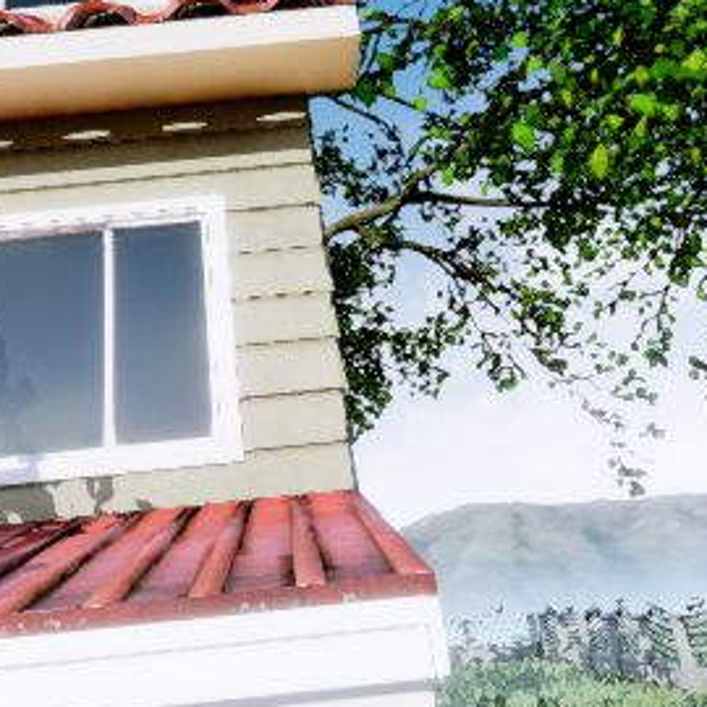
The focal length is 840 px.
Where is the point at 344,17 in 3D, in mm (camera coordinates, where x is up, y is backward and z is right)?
(1777, -4174, -52)

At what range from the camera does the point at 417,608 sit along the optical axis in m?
1.97

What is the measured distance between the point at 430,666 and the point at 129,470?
2.39 meters

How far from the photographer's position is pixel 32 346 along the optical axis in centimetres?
418

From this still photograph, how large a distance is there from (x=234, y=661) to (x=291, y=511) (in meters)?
1.56

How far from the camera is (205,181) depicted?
174 inches

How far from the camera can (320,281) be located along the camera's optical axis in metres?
4.30

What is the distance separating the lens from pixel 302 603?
196 centimetres

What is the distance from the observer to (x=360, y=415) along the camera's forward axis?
83.5ft

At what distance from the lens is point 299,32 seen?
4.14m

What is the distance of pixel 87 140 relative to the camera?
4.44 m

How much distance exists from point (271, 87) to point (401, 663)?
3383mm

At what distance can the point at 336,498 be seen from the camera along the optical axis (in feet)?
12.4

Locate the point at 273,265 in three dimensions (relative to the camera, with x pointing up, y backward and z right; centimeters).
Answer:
(48, -432, -43)

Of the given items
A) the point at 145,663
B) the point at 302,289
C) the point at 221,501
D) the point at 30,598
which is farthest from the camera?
the point at 302,289

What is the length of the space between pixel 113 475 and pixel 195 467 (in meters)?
0.38

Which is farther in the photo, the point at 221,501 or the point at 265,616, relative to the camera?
the point at 221,501

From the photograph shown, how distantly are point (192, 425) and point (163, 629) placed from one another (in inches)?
88.6

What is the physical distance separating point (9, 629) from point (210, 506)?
2.03m

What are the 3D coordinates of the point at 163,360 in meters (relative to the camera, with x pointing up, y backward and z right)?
(-0.01, -4.21, -0.97)

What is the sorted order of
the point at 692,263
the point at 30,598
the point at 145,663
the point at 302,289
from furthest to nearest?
the point at 692,263
the point at 302,289
the point at 30,598
the point at 145,663

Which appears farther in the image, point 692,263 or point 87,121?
point 692,263

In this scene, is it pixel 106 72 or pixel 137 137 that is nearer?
pixel 106 72
